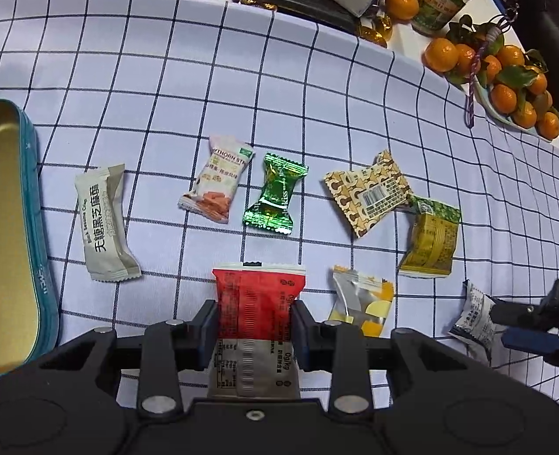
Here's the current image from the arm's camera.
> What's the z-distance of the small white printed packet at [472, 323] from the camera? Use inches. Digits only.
9.6
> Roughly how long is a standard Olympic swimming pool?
An Olympic swimming pool is 50 metres long.
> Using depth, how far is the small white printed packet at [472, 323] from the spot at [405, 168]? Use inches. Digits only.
6.0
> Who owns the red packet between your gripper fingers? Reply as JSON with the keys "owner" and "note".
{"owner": null, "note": "The photo can't show who owns the packet."}
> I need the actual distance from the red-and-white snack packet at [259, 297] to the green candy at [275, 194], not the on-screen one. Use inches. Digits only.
3.6
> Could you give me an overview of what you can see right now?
I'm looking down at a table covered with a white cloth with a dark grid pattern, and several small wrapped packets are scattered across it. My black gripper is at the bottom, with a red and whitish packet between its fingers. Small orange fruits with green leaves are at the top right, and part of a teal-rimmed container with a gold interior is at the left edge.
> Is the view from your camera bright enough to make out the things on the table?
Yes, the scene is well lit and the items are easy to make out.
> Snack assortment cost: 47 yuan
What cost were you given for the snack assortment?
47 yuan.
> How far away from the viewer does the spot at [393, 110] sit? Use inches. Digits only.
11.6
